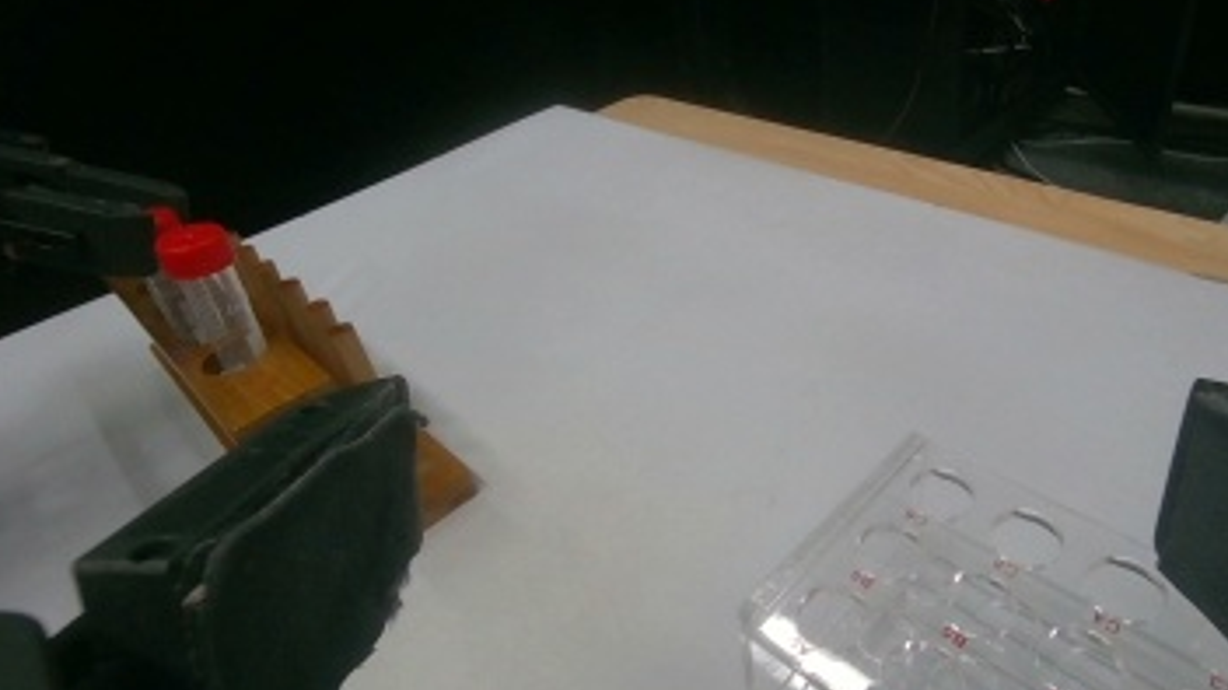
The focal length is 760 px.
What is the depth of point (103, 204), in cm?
25.5
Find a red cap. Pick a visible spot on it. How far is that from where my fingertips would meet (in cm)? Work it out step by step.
Where the fingertips would meet: at (768, 421), depth ≈ 11.2 cm
Red cap: at (194, 250), depth ≈ 24.8 cm
Ahead = object depth - fingertip depth = 24.8 - 11.2 = 13.6 cm
Right of the fingertips ≈ -17.8 cm
Down from the fingertips ≈ -4.6 cm
Distance = √(ahead² + right² + down²) = √(13.6² + (-17.8)² + (-4.6)²) = 22.9 cm
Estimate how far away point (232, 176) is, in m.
0.963
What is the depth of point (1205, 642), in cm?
16.5
